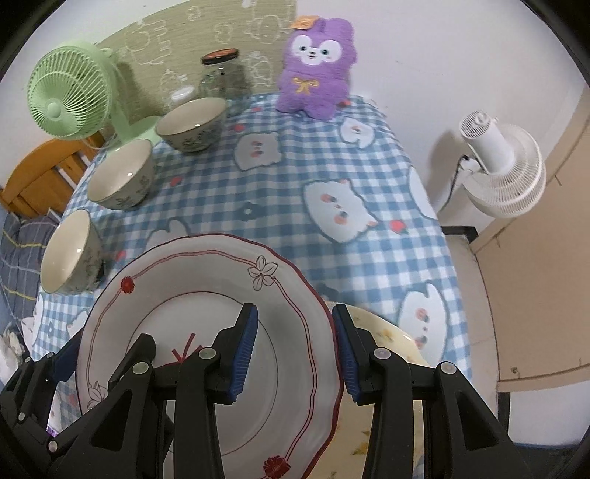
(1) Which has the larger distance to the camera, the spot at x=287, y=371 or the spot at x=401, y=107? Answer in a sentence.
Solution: The farther one is the spot at x=401, y=107.
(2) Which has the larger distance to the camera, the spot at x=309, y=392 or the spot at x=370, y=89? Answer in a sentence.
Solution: The farther one is the spot at x=370, y=89.
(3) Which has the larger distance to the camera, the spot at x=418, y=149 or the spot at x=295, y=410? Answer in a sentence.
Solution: The farther one is the spot at x=418, y=149.
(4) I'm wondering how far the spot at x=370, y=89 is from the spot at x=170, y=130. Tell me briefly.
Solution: Estimated: 17.6 in.
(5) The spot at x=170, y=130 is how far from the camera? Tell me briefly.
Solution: 12.0 in.
